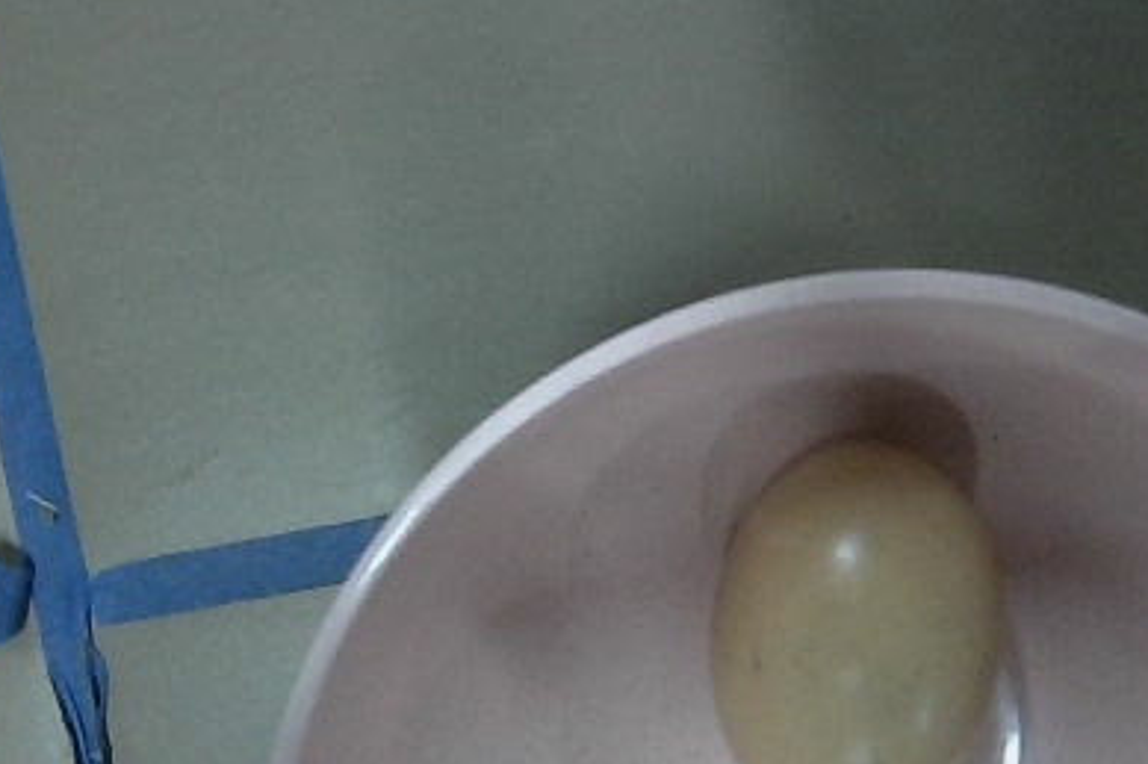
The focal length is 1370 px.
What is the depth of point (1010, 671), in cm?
21.8
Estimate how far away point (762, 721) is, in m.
0.195
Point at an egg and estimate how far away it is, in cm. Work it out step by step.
Pixel: (860, 626)
Endpoints: (716, 612), (998, 663)
Span in pixels = √((998 - 716)² + (663 - 612)²) = 287 px
Actual span ≈ 4.1 cm
Depth = focal length · actual span / span in pixels = 1370 · 4.1 / 287 = 19.6 cm
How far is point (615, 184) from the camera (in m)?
0.224
